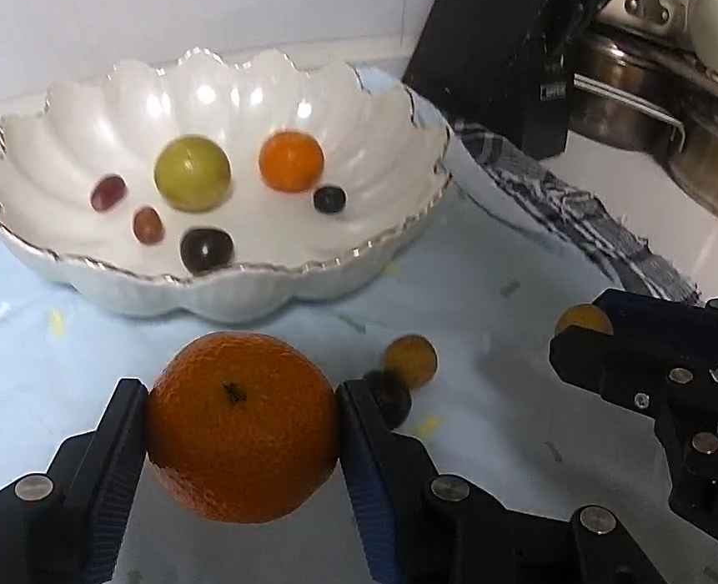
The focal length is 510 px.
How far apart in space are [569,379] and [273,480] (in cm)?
10.1

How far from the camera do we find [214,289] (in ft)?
0.627

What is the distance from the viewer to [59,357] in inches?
8.57

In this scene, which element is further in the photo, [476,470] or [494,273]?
[494,273]

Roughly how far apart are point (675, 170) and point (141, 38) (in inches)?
21.32

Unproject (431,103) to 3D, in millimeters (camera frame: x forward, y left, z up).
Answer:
(481, -78, 183)

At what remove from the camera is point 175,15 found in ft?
1.166

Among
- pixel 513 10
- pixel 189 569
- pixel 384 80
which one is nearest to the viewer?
pixel 189 569

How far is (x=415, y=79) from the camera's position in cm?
48.7

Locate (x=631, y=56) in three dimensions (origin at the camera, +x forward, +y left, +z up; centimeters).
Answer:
(43.5, -29.5, 22.7)

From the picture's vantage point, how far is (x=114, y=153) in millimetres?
334

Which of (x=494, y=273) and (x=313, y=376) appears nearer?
(x=313, y=376)

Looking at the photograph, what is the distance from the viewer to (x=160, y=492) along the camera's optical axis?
0.598ft

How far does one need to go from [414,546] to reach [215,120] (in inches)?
14.46

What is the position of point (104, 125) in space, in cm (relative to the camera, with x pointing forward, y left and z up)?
(33.0, 18.4, 12.4)

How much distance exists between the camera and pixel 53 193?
281 mm

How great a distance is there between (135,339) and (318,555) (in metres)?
0.137

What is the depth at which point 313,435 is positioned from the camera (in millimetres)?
104

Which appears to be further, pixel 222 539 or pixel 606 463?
pixel 606 463

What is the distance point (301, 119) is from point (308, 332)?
194 millimetres

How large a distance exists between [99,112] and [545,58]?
363mm

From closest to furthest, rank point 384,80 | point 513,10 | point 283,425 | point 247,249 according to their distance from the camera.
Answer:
point 283,425, point 247,249, point 513,10, point 384,80

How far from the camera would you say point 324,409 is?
110 mm
